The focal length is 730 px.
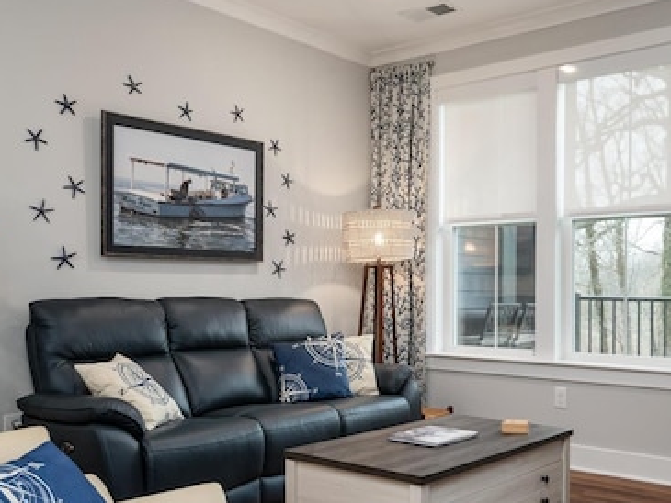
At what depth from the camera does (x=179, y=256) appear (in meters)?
4.31

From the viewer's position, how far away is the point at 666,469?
3886 millimetres

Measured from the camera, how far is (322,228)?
5151 mm

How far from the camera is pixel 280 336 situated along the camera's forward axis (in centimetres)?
445

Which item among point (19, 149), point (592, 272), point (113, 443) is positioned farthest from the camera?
point (592, 272)

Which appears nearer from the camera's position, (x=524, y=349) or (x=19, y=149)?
(x=19, y=149)

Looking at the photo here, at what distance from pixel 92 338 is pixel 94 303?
0.64ft

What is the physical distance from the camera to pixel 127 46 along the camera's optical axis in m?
4.16

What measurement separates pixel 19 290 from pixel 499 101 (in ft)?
10.1

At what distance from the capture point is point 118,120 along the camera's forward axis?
13.3 ft

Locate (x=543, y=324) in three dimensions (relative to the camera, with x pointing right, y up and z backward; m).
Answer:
(1.32, -0.46, -4.52)

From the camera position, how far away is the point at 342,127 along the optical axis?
5.34 metres

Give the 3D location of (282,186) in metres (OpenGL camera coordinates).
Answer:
(-0.34, 0.42, -4.90)

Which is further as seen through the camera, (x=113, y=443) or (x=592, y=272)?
(x=592, y=272)

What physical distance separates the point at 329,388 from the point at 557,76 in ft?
7.83

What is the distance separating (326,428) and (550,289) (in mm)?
1754

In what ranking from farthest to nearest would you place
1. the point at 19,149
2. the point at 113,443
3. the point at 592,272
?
the point at 592,272 > the point at 19,149 > the point at 113,443

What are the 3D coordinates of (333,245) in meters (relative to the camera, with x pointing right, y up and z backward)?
(0.00, 0.04, -5.23)

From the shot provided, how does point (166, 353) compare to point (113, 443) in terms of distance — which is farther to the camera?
point (166, 353)

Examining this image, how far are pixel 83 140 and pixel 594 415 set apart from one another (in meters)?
3.23

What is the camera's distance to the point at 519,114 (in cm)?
476

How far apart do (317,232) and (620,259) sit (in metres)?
2.03

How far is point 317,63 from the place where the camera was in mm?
5175
